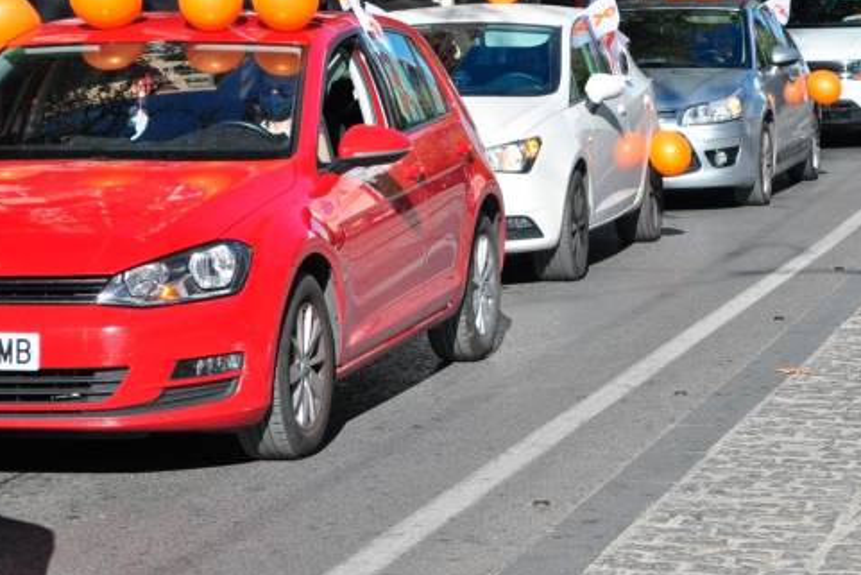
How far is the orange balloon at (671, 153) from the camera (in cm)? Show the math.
Endpoints: (671, 130), (671, 177)
Actual span ≈ 30.1 cm
Span in the image = 177 - 130 = 47 px
Focal length ≈ 2600 px
Distance = focal length × actual span / span in the image = 2600 × 30.1 / 47 = 1665.1 cm
